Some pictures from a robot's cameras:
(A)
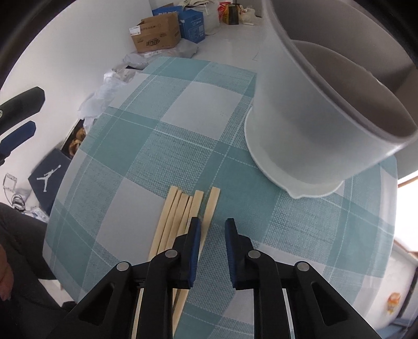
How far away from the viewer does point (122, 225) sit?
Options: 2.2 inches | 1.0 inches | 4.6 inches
4.6 inches

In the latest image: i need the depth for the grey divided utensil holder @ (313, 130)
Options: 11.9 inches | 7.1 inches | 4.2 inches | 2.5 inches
2.5 inches

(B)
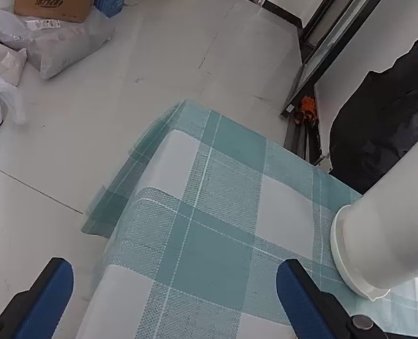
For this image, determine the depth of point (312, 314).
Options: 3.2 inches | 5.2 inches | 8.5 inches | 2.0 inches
3.2 inches

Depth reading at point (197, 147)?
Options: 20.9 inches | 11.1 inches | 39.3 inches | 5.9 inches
11.1 inches

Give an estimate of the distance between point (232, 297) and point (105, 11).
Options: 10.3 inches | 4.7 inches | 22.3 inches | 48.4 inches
48.4 inches

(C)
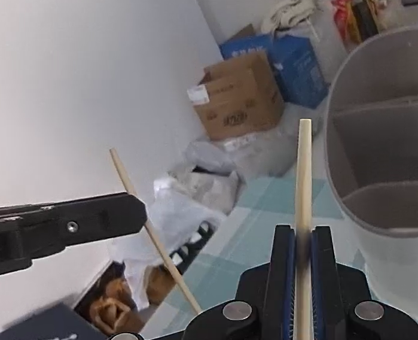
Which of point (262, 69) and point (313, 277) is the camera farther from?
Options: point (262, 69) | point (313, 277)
point (262, 69)

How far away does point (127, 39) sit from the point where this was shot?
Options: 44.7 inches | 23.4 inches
44.7 inches

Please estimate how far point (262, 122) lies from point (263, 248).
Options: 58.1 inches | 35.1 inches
35.1 inches

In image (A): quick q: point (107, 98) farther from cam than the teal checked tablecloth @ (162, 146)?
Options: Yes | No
Yes

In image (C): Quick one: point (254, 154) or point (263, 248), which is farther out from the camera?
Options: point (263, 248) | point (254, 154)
point (254, 154)

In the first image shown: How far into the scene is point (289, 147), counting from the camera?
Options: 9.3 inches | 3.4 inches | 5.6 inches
3.4 inches

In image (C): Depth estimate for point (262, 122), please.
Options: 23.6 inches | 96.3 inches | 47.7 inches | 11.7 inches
47.7 inches

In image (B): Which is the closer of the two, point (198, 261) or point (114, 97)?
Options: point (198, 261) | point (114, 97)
point (198, 261)

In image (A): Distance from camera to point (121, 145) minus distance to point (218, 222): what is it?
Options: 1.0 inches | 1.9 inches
1.0 inches

